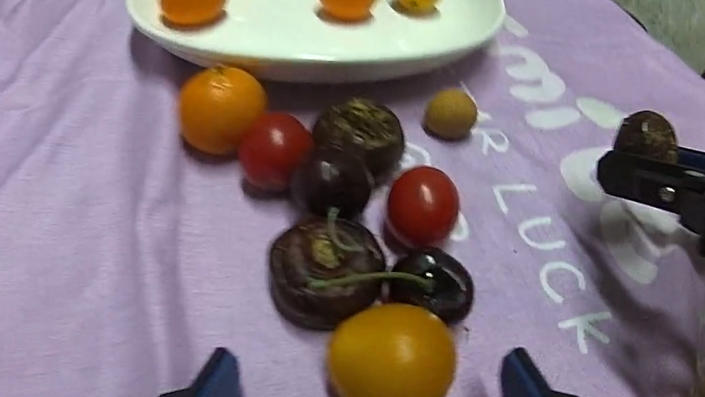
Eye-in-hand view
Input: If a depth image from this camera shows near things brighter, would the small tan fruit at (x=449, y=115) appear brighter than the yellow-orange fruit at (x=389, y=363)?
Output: no
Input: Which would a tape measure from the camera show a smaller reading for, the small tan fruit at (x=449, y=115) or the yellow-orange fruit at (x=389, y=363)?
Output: the yellow-orange fruit
